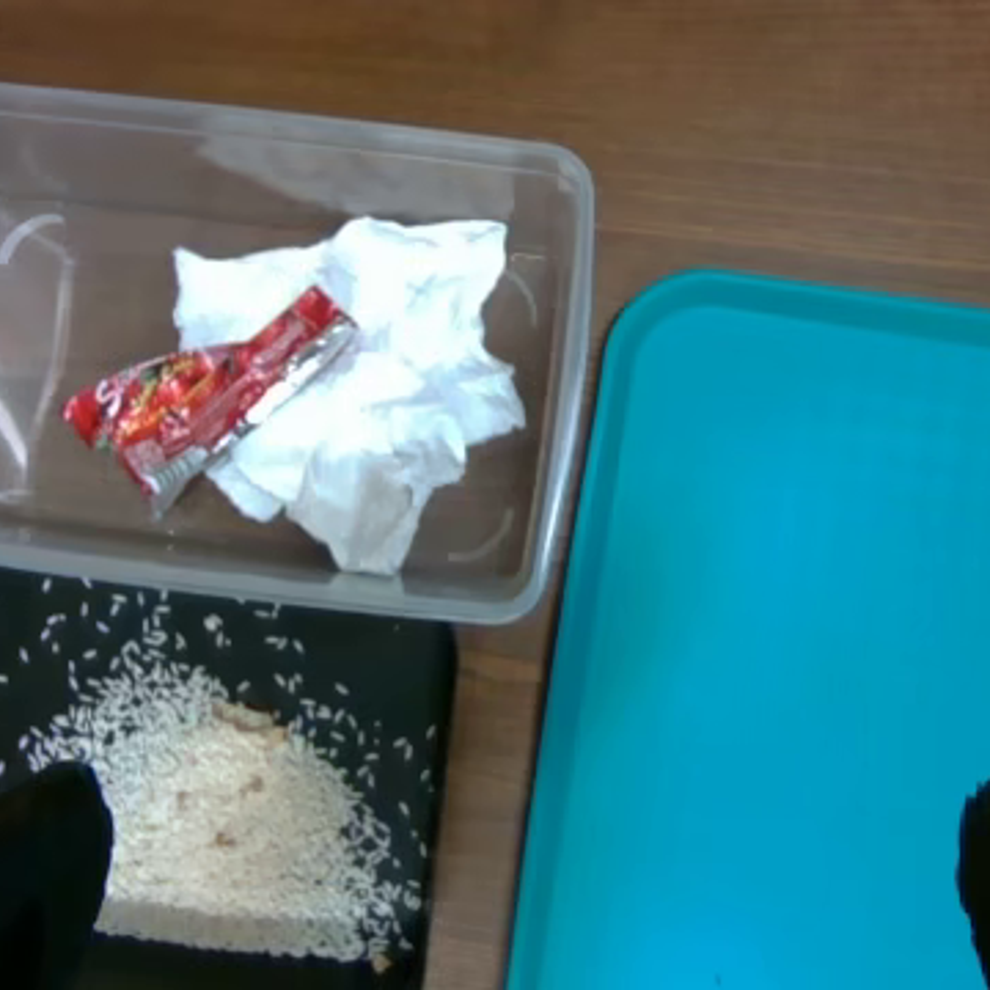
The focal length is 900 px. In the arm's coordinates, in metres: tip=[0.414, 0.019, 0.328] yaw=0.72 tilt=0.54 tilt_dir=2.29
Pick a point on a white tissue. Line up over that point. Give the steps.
White tissue: at (350, 455)
Spot straight below the gripper: (538, 626)
Offset right in the image ≈ -0.087 m
Offset up in the image ≈ 0.079 m
Image right, in the arm's axes = (cos(yaw), sin(yaw)) = (cos(0.72), sin(0.72)) = (0.752, 0.659)
Image up, in the arm's axes = (-sin(yaw), cos(yaw)) = (-0.659, 0.752)
Move = offset right × image right + offset up × image up = -0.087 × (0.752, 0.659) + 0.079 × (-0.659, 0.752) = (-0.117, 0.002) m
Target = tip + move = (0.414, 0.019) + (-0.117, 0.002) = (0.297, 0.021) m
Distance to move = √((-0.117)² + 0.002²) = 0.117 m
Lined up already (within 0.02 m)? 0.117 ≥ 0.02, so no
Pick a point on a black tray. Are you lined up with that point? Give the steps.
Black tray: at (386, 658)
Spot straight below the gripper: (538, 626)
Offset right in the image ≈ -0.072 m
Offset up in the image ≈ -0.017 m
Image right, in the arm's axes = (cos(yaw), sin(yaw)) = (cos(0.72), sin(0.72)) = (0.752, 0.659)
Image up, in the arm's axes = (-sin(yaw), cos(yaw)) = (-0.659, 0.752)
Move = offset right × image right + offset up × image up = -0.072 × (0.752, 0.659) + (-0.017) × (-0.659, 0.752) = (-0.043, -0.060) m
Target = tip + move = (0.414, 0.019) + (-0.043, -0.060) = (0.371, -0.041) m
Distance to move = √((-0.043)² + (-0.060)²) = 0.074 m
Lined up (within 0.02 m)? 0.074 ≥ 0.02, so no
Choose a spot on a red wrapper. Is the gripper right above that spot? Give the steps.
Red wrapper: at (166, 411)
Spot straight below the gripper: (538, 626)
Offset right in the image ≈ -0.171 m
Offset up in the image ≈ 0.098 m
Image right, in the arm's axes = (cos(yaw), sin(yaw)) = (cos(0.72), sin(0.72)) = (0.752, 0.659)
Image up, in the arm's axes = (-sin(yaw), cos(yaw)) = (-0.659, 0.752)
Move = offset right × image right + offset up × image up = -0.171 × (0.752, 0.659) + 0.098 × (-0.659, 0.752) = (-0.193, -0.039) m
Target = tip + move = (0.414, 0.019) + (-0.193, -0.039) = (0.221, -0.020) m
Distance to move = √((-0.193)² + (-0.039)²) = 0.197 m
Lined up (within 0.02 m)? 0.197 ≥ 0.02, so no
